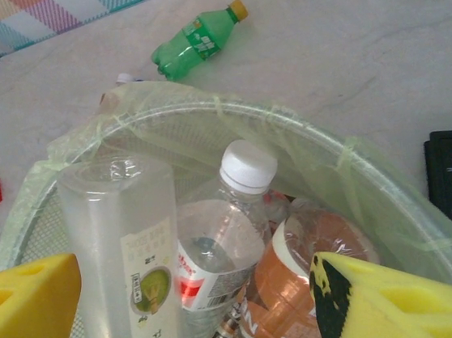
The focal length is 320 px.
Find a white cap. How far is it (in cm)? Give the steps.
Location: (247, 169)
Endpoints: (223, 154), (269, 183)
Size in the image = sqrt((269 - 223)^2 + (183 - 154)^2) = 54 px
Actual size: about 3.1 cm
Depth = focal length * actual size / size in the image = 320 * 3.1 / 54 = 18.4 cm
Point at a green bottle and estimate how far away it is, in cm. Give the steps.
Location: (202, 37)
Endpoints: (159, 71), (243, 6)
Size in the image = sqrt((243 - 159)^2 + (71 - 6)^2) = 106 px
Actual size: about 16.0 cm
Depth = focal length * actual size / size in the image = 320 * 16.0 / 106 = 48.3 cm
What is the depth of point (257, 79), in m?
0.47
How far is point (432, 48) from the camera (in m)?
0.37
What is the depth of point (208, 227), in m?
0.21
